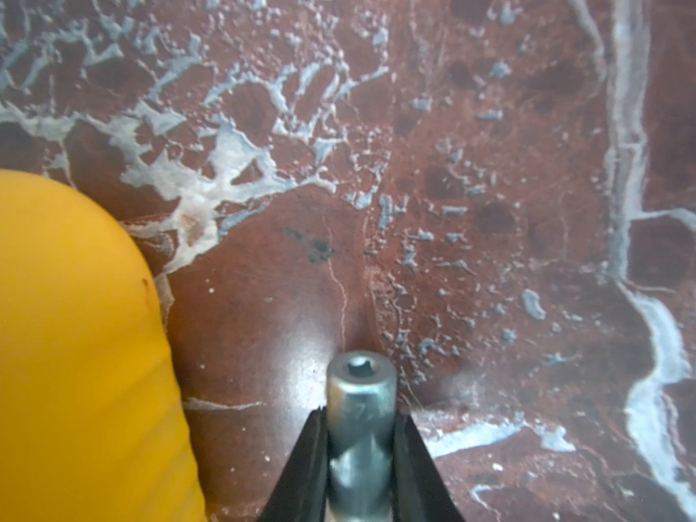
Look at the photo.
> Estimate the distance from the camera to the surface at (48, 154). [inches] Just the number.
4.0
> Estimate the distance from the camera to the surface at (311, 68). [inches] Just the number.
3.3
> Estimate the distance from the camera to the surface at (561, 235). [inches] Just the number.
3.3
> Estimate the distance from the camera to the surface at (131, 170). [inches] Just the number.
3.9
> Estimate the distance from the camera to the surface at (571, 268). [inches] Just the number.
3.3
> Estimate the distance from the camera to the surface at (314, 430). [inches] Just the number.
3.3
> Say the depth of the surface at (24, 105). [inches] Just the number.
3.9
